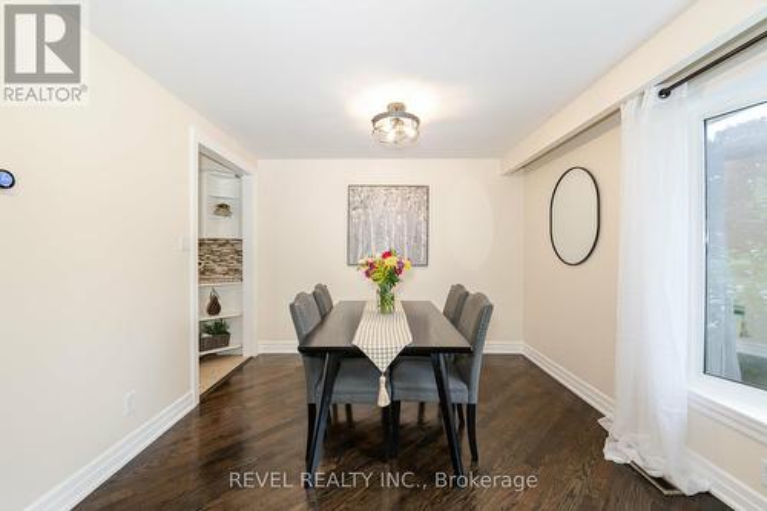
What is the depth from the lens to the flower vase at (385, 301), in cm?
246.9
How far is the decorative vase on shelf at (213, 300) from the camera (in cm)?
347.1
